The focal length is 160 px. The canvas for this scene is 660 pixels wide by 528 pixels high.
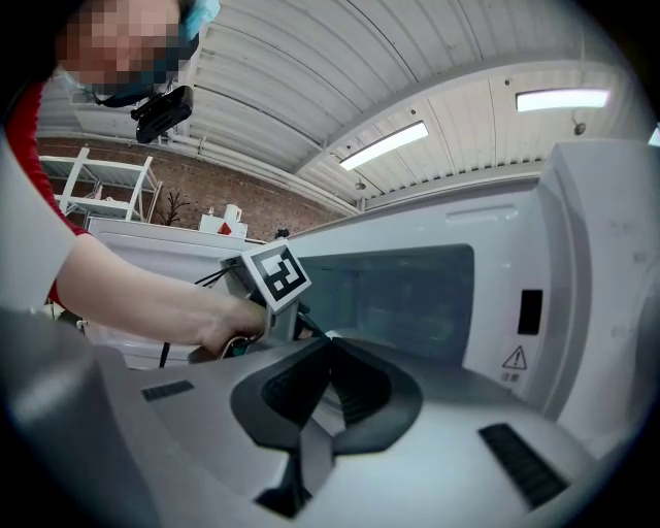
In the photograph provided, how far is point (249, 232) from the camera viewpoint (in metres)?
2.07

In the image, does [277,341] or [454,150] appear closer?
[277,341]

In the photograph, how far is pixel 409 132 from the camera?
1110 mm

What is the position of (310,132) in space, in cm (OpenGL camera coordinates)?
(-25.3, 160.2, -158.8)

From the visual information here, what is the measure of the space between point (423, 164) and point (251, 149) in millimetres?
2534

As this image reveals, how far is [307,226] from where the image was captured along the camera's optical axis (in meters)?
2.73

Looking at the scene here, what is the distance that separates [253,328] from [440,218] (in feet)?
0.57

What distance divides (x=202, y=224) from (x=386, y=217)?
1750 millimetres

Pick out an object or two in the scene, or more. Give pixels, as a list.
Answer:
- ribbed white ceiling (340, 73)

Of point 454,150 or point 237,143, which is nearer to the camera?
point 454,150

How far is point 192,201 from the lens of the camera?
59.91 inches

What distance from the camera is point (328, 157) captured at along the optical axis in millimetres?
2012

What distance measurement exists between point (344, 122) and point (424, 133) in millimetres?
879

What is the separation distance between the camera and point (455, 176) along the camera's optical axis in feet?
6.11

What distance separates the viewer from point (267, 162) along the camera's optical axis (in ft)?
7.12

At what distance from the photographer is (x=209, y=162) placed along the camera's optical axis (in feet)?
5.29

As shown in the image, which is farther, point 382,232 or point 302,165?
point 302,165

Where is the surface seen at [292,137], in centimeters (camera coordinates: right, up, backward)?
(-51.4, 164.0, -169.7)
